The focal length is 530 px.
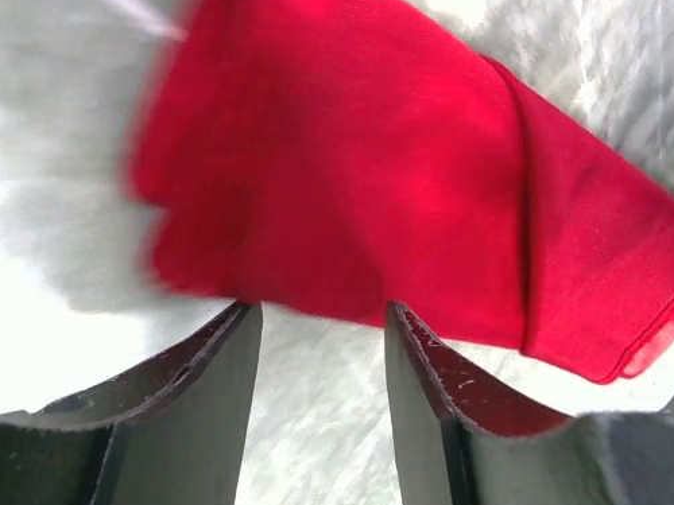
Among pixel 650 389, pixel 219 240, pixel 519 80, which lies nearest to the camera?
pixel 219 240

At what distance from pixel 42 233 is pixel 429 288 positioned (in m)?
0.116

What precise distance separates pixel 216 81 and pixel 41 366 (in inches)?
3.49

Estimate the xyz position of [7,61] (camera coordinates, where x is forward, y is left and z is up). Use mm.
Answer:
(107, 67, 39)

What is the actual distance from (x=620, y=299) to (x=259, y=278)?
5.93 inches

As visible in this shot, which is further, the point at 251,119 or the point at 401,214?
the point at 401,214

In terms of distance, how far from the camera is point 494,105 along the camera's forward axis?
0.156 metres

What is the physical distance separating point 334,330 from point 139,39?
107mm

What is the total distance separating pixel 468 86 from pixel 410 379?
3.60 inches

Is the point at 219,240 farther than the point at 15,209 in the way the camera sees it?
Yes

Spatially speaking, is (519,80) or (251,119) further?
(519,80)

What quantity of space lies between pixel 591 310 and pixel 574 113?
0.260 feet

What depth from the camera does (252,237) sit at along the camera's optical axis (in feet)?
0.483

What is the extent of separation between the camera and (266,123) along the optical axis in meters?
0.134

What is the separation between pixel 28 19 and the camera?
0.105 meters

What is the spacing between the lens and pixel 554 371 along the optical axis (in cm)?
25.4

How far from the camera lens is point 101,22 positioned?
111mm

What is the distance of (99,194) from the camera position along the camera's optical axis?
12.7 centimetres

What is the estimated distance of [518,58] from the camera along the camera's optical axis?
0.161 meters

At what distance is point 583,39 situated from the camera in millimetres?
168

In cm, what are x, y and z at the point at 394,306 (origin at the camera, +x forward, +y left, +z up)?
(13.9, -1.5, -1.4)

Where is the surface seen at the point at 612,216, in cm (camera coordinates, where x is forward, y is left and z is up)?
(19.2, -10.1, 1.3)

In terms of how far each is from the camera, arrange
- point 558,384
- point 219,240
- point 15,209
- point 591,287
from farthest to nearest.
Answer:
point 558,384
point 591,287
point 219,240
point 15,209
